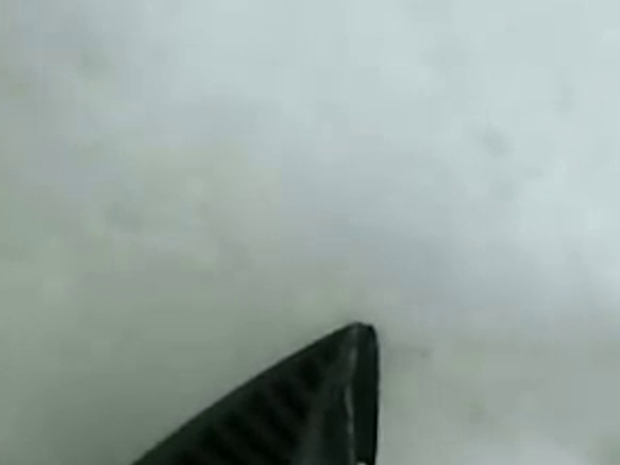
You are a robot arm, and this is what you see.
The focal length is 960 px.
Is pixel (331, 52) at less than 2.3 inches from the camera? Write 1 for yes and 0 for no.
0
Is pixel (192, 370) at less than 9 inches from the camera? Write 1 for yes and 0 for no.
1
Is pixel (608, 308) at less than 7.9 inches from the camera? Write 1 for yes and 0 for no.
1
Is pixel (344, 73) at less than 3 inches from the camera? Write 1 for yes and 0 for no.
0
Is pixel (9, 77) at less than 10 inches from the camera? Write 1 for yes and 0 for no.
1
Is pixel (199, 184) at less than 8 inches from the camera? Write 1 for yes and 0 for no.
1
